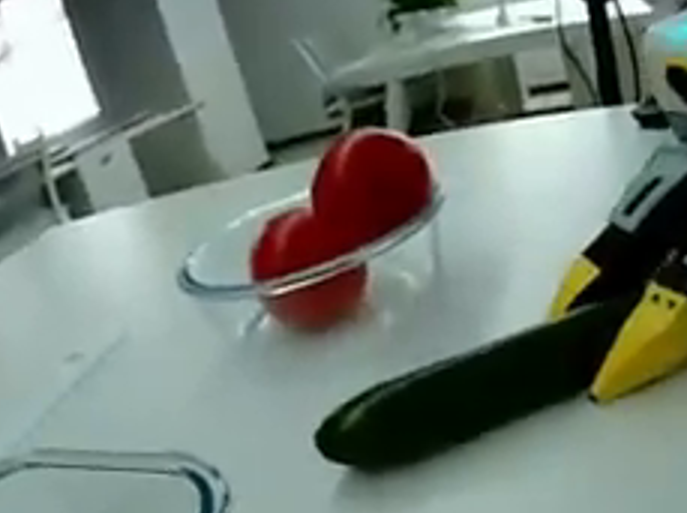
Question: If I pad the canvas so the bowl at [220, 259] ends up centred, which side needs the extra padding, left or right?
Answer: left

Question: In image coordinates where y increases downward, which object has the bigger y value: the tomato at [373, 184] or the cucumber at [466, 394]?
Answer: the cucumber

Question: Say the bowl at [220, 259] is blown leftward. Does it drift toward the middle or the edge of the image?
Answer: the edge

